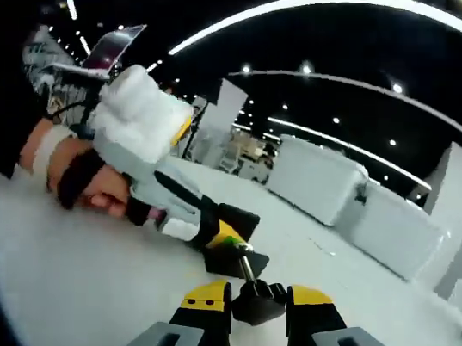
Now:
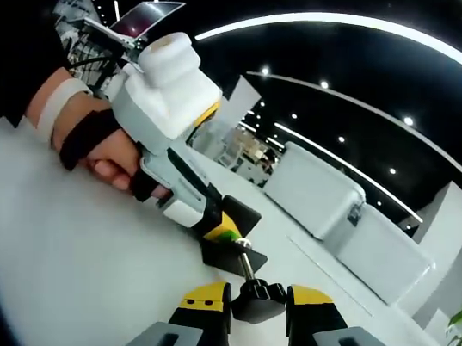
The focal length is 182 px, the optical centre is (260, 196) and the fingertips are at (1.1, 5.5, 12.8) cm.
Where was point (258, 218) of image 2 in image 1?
[257, 220]
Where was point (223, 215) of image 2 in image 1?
[220, 223]
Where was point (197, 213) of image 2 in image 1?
[193, 227]
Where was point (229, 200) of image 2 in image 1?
[224, 208]
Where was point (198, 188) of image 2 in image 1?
[191, 203]
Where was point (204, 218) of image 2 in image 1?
[201, 229]
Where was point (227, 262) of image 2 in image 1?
[229, 267]
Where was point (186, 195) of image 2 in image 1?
[179, 212]
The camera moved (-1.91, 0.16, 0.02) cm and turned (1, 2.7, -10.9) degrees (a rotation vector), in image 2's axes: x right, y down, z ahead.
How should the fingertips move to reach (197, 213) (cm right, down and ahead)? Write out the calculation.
Match in image 1: (193, 227)
Lens distortion: too large to triangulate
Depth by eye ≈ 14.2 cm
Right of the camera ≈ -5.2 cm
Down from the camera ≈ 1.4 cm
Offset = (right, down, depth) − fingertips = (-5.2, 1.4, 14.2) − (1.1, 5.5, 12.8) = (-6.3, -4.1, 1.4) cm
Is that point where the fingertips would close? no
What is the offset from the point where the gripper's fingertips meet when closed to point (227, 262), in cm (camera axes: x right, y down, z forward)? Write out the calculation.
Match in image 1: (229, 267)
Lens distortion: small
With the camera's turn undone = (229, 267) rotated by (-1, -2.7, 10.9) degrees = (206, 263)
Disparity in x = 206 − 227 = -21 px
Pixels from centre = 206 − 260 = -54 px
Depth = (focal length × move right − pixels from centre × move ahead) ÷ disparity = (182 × (-1.91) − (-54) × 0.02) ÷ (-21) = (-347.62 − (-1.08)) ÷ (-21) = -346.54 ÷ (-21) = 16.5 cm
Right of the camera ≈ -3.2 cm
Down from the camera ≈ 6.3 cm
Offset = (right, down, depth) − fingertips = (-3.2, 6.3, 16.5) − (1.1, 5.5, 12.8) = (-4.3, 0.8, 3.7) cm
Is that point where the fingertips would close? no
